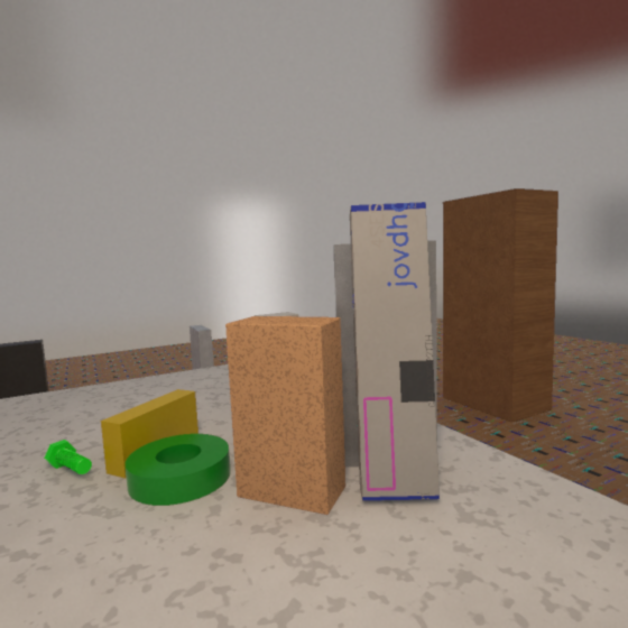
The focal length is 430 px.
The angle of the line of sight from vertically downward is 83 deg.
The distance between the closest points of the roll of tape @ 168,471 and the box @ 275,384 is 0.02 m.
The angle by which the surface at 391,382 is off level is 80 deg.
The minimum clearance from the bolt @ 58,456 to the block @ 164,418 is 0.01 m.
